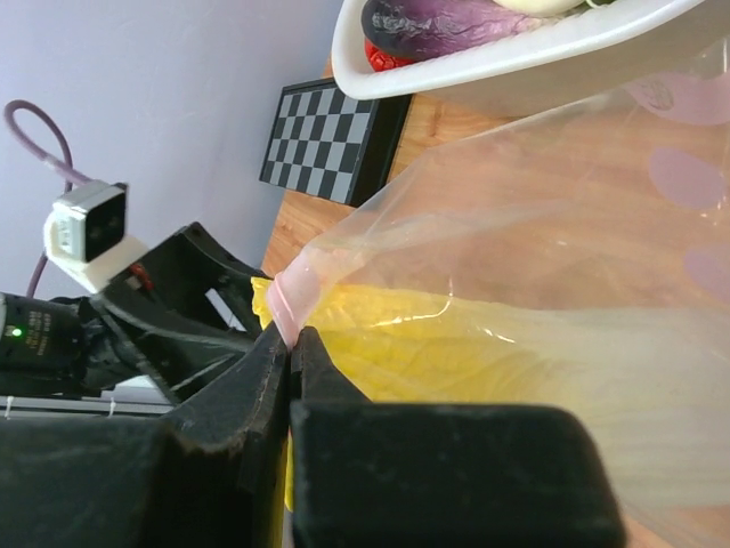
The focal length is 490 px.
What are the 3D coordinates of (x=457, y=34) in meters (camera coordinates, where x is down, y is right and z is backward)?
(-0.137, 0.053, -0.286)

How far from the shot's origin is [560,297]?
32.8cm

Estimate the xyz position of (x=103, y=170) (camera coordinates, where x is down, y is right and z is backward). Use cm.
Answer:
(-15.7, -39.6, -70.0)

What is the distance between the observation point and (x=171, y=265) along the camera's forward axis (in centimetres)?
33.4

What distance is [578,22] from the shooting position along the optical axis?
216 mm

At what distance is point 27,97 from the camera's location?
2.082ft

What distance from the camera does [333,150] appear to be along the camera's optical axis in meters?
0.612

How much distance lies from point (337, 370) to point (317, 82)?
0.659 meters

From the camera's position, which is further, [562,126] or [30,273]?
[30,273]

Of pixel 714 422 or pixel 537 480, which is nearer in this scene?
pixel 537 480

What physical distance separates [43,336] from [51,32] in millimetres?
520

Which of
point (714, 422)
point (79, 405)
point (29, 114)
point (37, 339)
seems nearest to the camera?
point (714, 422)

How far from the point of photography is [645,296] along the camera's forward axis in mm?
315

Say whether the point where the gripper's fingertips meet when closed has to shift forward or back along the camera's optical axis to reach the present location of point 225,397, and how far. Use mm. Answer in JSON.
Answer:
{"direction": "back", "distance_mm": 62}

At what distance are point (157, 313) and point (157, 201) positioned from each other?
0.534 meters

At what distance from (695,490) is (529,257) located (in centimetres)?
15.7

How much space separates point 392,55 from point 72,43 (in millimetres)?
542

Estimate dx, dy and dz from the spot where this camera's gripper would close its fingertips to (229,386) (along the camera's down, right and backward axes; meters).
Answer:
(0.004, -0.004, 0.056)

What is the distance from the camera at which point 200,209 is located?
31.15 inches

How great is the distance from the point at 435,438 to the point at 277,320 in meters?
0.104

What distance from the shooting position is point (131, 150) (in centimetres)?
71.0

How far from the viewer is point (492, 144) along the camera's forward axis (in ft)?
1.447

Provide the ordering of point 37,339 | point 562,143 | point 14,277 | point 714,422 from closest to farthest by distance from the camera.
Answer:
1. point 714,422
2. point 37,339
3. point 562,143
4. point 14,277

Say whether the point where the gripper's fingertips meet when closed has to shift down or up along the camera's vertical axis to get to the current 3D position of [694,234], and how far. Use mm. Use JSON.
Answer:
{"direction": "up", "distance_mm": 41}

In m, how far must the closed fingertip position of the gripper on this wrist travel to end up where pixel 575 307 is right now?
0.232

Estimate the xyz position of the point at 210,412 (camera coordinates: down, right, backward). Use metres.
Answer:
(0.023, -0.025, -0.078)

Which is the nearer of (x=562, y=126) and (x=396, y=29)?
(x=396, y=29)
